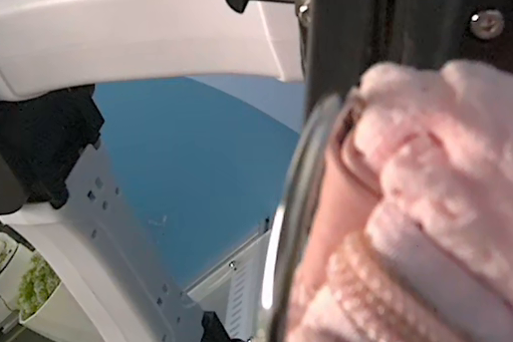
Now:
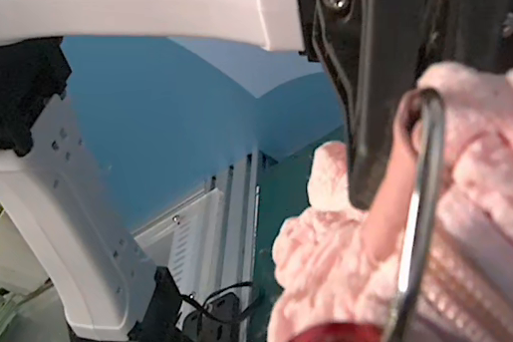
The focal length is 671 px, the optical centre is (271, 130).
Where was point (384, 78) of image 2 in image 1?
moved
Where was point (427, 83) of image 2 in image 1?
moved
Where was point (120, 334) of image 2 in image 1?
out of view
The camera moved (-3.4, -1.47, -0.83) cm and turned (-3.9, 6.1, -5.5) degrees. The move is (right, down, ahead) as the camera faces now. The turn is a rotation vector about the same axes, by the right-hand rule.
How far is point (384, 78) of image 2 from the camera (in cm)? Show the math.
Same point in image 1: it moved, so can't triangulate
Depth ≈ 13.5 cm
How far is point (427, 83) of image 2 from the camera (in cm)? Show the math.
Same point in image 1: it moved, so can't triangulate
Depth ≈ 11.3 cm
